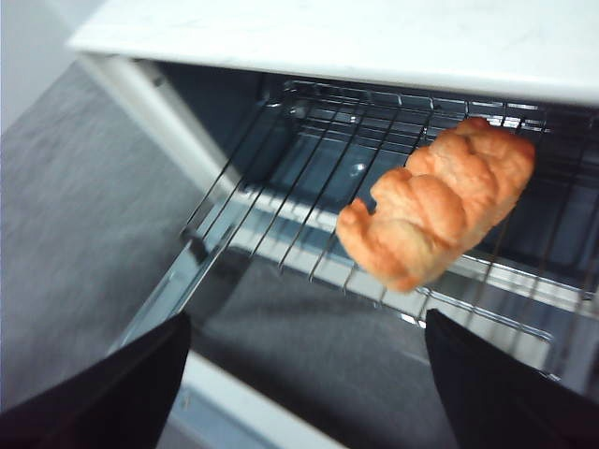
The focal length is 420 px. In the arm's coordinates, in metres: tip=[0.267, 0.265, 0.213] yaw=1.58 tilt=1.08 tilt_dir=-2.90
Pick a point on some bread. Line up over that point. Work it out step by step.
Bread: pixel (441, 202)
Spot straight below the gripper: (420, 445)
Gap right in the picture ≈ 0.044 m
Gap up in the picture ≈ 0.077 m
Picture right, in the arm's axes = (cos(yaw), sin(yaw)) = (cos(1.58), sin(1.58)) = (-0.009, 1.000)
Picture up, in the arm's axes = (-sin(yaw), cos(yaw)) = (-1.000, -0.009)
Move = gap right × picture right + gap up × picture up = 0.044 × (-0.009, 1.000) + 0.077 × (-1.000, -0.009) = (-0.077, 0.043) m
Target = tip + move = (0.267, 0.265) + (-0.077, 0.043) = (0.190, 0.308) m
Distance to move = √((-0.077)² + 0.043²) = 0.088 m
Lined up before moving (within 0.02 m)? 0.088 ≥ 0.02, so no
